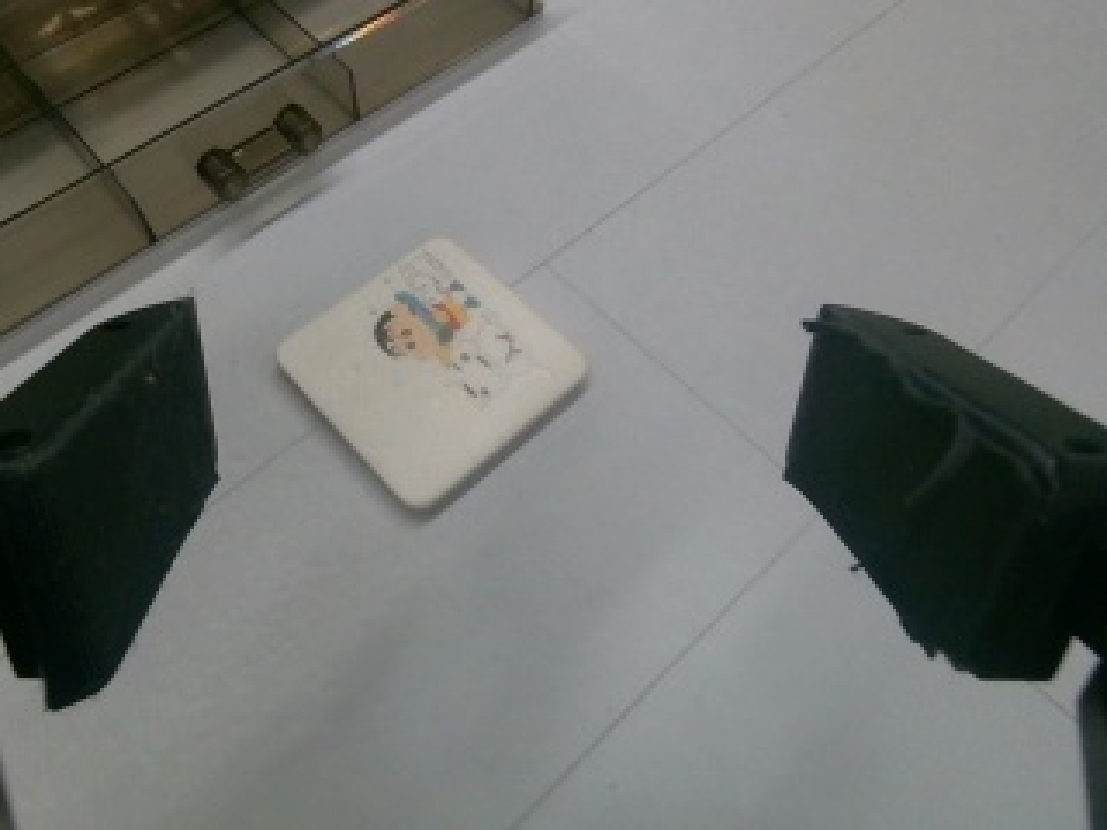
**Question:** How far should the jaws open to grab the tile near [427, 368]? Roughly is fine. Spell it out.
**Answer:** fifty-six millimetres

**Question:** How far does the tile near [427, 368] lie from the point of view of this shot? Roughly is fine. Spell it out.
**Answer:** one hundred eighty-one millimetres

